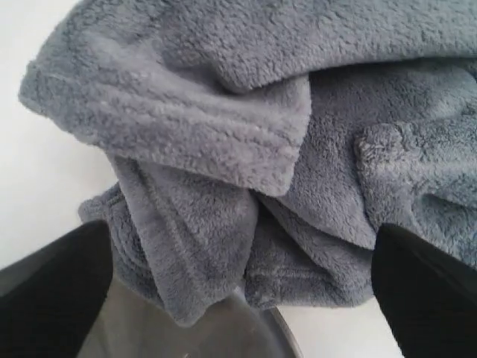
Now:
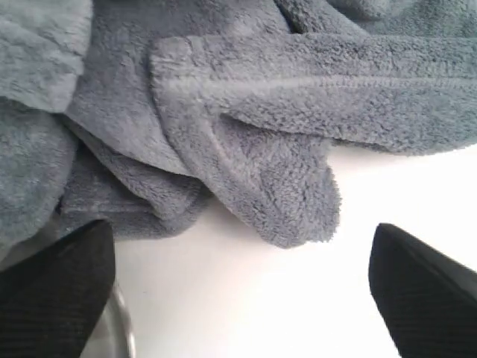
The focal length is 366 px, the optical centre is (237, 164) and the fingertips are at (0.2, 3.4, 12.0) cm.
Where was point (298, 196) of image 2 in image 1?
out of view
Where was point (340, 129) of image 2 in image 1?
out of view
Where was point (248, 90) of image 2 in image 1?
[459, 171]
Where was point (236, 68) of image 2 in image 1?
[447, 150]
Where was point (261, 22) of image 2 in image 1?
[464, 100]
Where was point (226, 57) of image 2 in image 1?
[438, 140]
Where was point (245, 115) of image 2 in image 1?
[454, 196]
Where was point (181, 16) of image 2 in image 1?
[380, 101]
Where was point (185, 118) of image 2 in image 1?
[392, 199]
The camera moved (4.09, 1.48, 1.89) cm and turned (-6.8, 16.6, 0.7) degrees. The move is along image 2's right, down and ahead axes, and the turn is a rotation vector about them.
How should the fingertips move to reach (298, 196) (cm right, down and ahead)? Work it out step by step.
In image 1: out of view, so can't triangulate
Depth by eye ~ 18.6 cm
Right of the camera = (x - centre x) * depth / focal length = (298 - 237) * 18.6 / 366 = 3.1 cm
Down from the camera = (y - centre y) * depth / focal length = (196 - 164) * 18.6 / 366 = 1.6 cm
From the fingertips = (right, down, depth) - fingertips = (3.1, 1.6, 18.6) - (0.2, 3.4, 12.0) = (2.9, -1.8, 6.6) cm
Between the fingers? no
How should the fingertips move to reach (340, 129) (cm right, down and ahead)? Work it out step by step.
In image 1: out of view, so can't triangulate
Depth by eye ~ 17.2 cm
Right of the camera = (x - centre x) * depth / focal length = (340 - 237) * 17.2 / 366 = 4.8 cm
Down from the camera = (y - centre y) * depth / focal length = (129 - 164) * 17.2 / 366 = -1.6 cm
From the fingertips = (right, down, depth) - fingertips = (4.8, -1.6, 17.2) - (0.2, 3.4, 12.0) = (4.6, -5.0, 5.2) cm
Between the fingers? no
